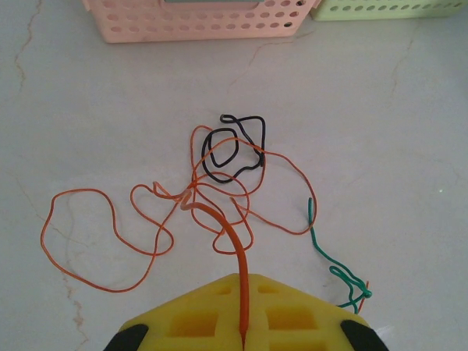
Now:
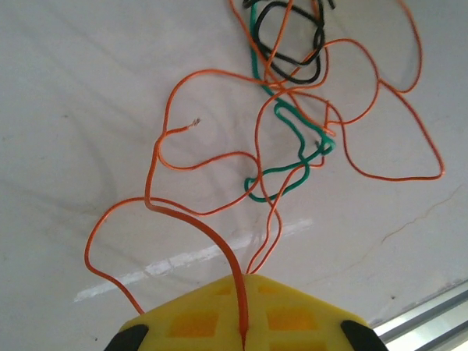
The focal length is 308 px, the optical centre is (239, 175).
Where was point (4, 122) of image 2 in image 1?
hidden
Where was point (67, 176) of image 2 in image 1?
hidden
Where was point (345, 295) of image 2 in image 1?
out of view
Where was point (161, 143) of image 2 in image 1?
hidden
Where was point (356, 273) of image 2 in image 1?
out of view
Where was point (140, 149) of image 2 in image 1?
hidden
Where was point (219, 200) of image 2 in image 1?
hidden
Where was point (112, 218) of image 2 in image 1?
hidden
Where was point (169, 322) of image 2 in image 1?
on the gripper
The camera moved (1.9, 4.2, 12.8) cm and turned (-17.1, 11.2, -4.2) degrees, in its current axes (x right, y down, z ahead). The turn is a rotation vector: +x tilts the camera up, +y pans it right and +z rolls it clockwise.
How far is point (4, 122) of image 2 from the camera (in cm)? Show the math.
Same point in image 1: hidden, so can't triangulate
Estimated depth ≈ 13.3 cm
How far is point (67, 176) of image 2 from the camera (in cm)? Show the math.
Same point in image 1: hidden, so can't triangulate
Estimated depth ≈ 14.5 cm
